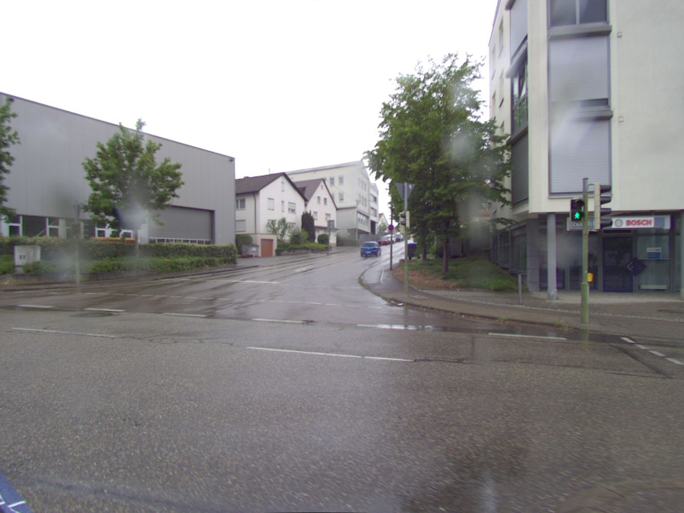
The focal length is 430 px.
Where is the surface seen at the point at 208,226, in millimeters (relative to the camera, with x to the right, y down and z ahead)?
(-14072, -3047, 44094)

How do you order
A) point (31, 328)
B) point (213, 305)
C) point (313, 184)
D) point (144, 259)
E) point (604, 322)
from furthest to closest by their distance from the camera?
point (313, 184) > point (144, 259) > point (213, 305) > point (604, 322) > point (31, 328)

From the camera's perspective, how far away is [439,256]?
31103 mm

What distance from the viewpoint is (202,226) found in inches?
1718

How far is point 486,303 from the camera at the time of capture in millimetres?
14891

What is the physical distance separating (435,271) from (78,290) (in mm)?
18199

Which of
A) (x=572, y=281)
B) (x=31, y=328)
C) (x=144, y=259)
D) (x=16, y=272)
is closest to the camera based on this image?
(x=31, y=328)

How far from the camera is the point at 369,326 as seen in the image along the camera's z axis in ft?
35.5

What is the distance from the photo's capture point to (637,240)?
16700 mm

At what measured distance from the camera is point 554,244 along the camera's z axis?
1760 centimetres

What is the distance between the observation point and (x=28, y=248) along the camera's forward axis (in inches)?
971

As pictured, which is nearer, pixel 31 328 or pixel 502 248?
pixel 31 328

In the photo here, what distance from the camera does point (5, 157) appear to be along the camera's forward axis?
2299 cm

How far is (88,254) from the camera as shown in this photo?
23695 mm

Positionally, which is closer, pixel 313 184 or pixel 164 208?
pixel 164 208

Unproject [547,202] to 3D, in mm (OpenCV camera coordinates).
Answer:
(6865, -1763, 14664)

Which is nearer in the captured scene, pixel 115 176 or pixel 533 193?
pixel 533 193

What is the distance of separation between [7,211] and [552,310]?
27800mm

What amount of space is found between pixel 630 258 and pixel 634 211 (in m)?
3.47

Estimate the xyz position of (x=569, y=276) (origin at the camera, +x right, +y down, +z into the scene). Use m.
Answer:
(8.98, 0.78, 17.42)

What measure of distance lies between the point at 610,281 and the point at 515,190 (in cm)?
554

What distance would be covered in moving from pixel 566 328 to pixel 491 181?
8504 mm

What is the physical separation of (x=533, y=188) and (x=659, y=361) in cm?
804
